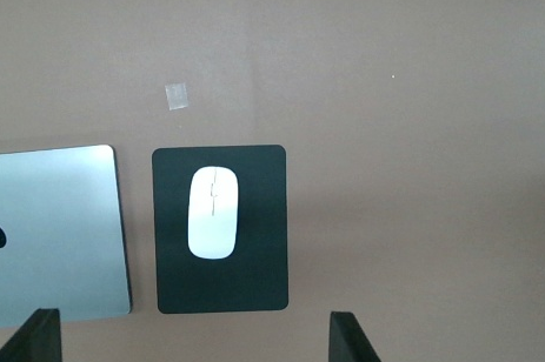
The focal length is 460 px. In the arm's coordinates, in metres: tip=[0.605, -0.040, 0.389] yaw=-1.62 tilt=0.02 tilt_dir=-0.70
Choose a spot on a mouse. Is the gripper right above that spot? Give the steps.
Mouse: pixel (214, 192)
Spot straight below the gripper: (213, 177)
Error right in the picture: about 0.001 m
Error up in the picture: about -0.016 m
Picture right, in the arm's axes = (cos(yaw), sin(yaw)) = (cos(-1.62), sin(-1.62)) = (-0.049, -0.999)
Picture up, in the arm's axes = (-sin(yaw), cos(yaw)) = (0.999, -0.049)
Move = error right * picture right + error up * picture up = 0.001 * (-0.049, -0.999) + (-0.016) * (0.999, -0.049) = (-0.016, 0.000) m
Target = tip + move = (0.605, -0.040) + (-0.016, 0.000) = (0.589, -0.040) m
Distance to move = sqrt((-0.016)^2 + 0.000^2) = 0.016 m
Lined up (within 0.02 m)? 0.016 < 0.02, so yes
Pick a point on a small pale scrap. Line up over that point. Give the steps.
Small pale scrap: pixel (175, 91)
Spot straight below the gripper: (213, 177)
Error right in the picture: about -0.044 m
Error up in the picture: about 0.105 m
Picture right, in the arm's axes = (cos(yaw), sin(yaw)) = (cos(-1.62), sin(-1.62)) = (-0.049, -0.999)
Picture up, in the arm's axes = (-sin(yaw), cos(yaw)) = (0.999, -0.049)
Move = error right * picture right + error up * picture up = -0.044 * (-0.049, -0.999) + 0.105 * (0.999, -0.049) = (0.107, 0.039) m
Target = tip + move = (0.605, -0.040) + (0.107, 0.039) = (0.712, -0.001) m
Distance to move = sqrt(0.107^2 + 0.039^2) = 0.114 m
Already lined up (within 0.02 m)? 0.114 >= 0.02, so no
